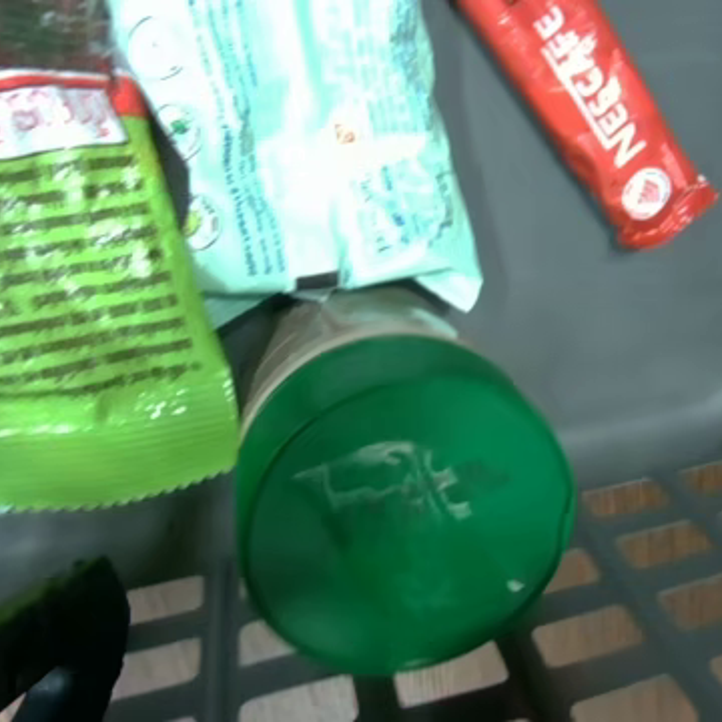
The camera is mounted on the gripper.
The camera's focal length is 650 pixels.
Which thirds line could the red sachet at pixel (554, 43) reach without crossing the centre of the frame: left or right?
Right
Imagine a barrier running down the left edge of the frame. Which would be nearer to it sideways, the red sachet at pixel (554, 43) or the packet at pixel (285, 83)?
The packet
